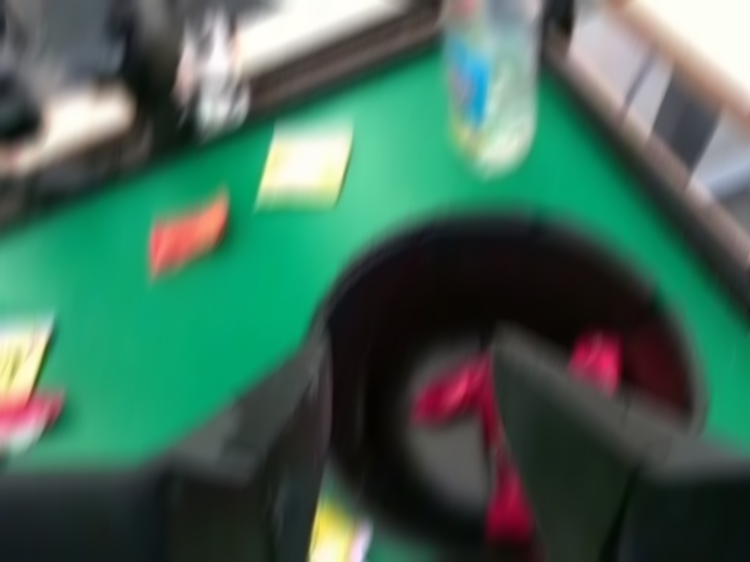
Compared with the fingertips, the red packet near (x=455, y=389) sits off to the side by five centimetres to the right.
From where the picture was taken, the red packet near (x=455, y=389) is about thirty-three centimetres away.
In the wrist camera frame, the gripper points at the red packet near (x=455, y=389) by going down.
